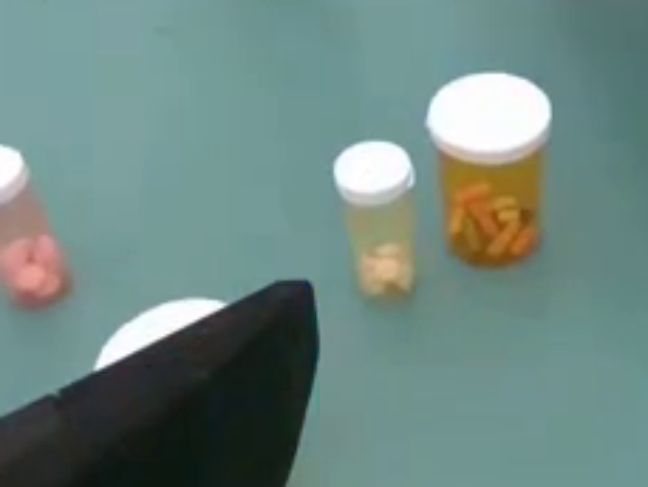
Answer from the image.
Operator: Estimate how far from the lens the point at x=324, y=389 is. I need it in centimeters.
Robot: around 33.4 centimeters
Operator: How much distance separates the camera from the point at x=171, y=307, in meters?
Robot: around 0.285 meters
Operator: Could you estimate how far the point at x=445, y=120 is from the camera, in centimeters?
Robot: around 32.8 centimeters
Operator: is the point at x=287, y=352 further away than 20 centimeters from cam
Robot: no
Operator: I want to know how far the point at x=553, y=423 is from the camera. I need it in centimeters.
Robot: around 30.9 centimeters
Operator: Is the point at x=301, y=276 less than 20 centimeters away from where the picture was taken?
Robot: no
